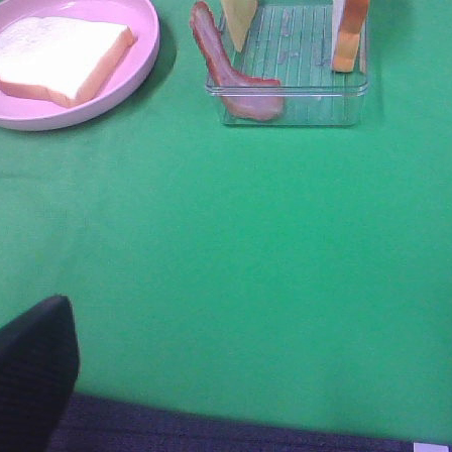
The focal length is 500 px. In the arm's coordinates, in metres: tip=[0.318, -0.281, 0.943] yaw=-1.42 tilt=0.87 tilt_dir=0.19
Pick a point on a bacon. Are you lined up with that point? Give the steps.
Bacon: at (259, 108)
Going straight down, the gripper lands at: (271, 415)
Gap right in the image ≈ -0.005 m
Gap up in the image ≈ 0.236 m
Image right, in the arm's axes = (cos(yaw), sin(yaw)) = (cos(-1.42), sin(-1.42)) = (0.150, -0.989)
Image up, in the arm's axes = (-sin(yaw), cos(yaw)) = (0.989, 0.150)
Move = gap right · image right + gap up · image up = -0.005 · (0.150, -0.989) + 0.236 · (0.989, 0.150) = (0.233, 0.040) m
Goal = tip + move = (0.318, -0.281) + (0.233, 0.040) = (0.551, -0.241) m
Distance to move = √(0.233² + 0.040²) = 0.236 m
Lined up (within 0.02 m)? 0.236 ≥ 0.02, so no
